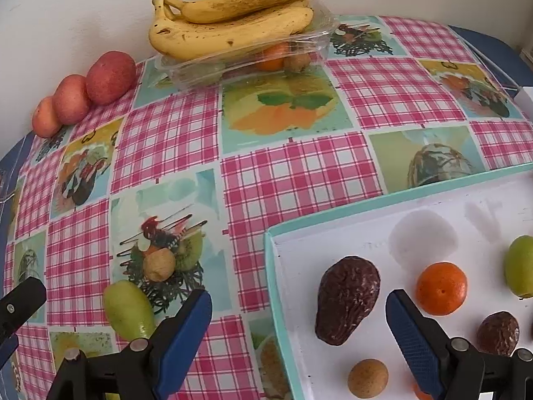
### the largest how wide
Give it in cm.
Roughly 3.5cm.

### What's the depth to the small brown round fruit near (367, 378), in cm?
Roughly 12.9cm.

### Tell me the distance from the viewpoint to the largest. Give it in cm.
Roughly 13.9cm.

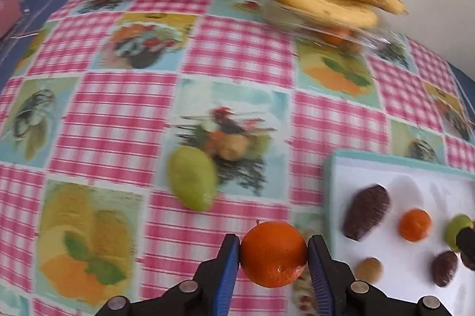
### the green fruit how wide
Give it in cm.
Roughly 4.0cm.

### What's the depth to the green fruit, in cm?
Roughly 17.1cm.

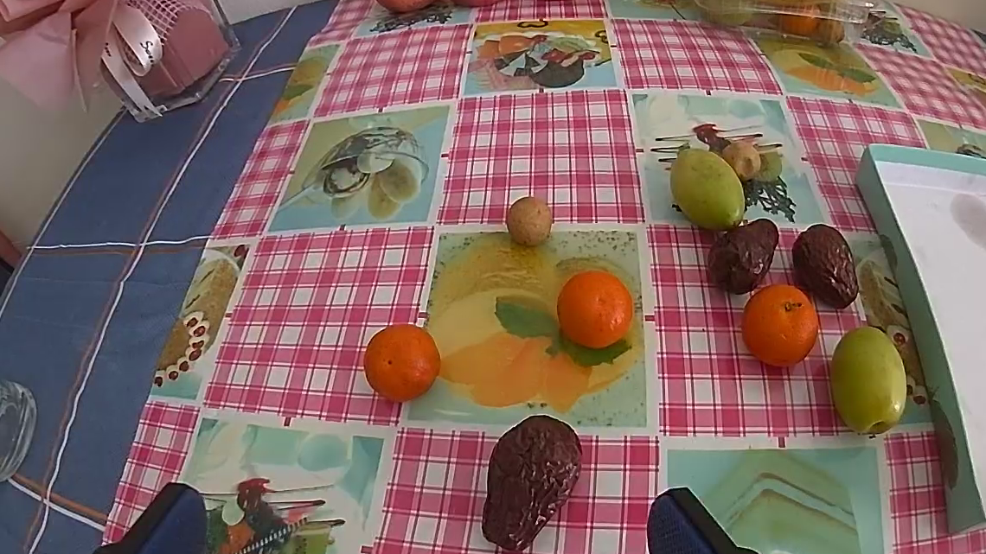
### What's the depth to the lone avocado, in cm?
Roughly 19.7cm.

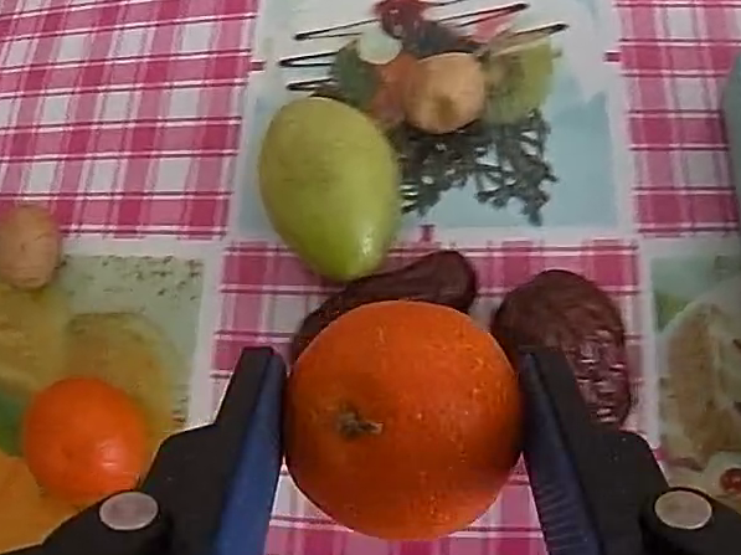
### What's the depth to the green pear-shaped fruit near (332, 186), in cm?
Roughly 19.6cm.

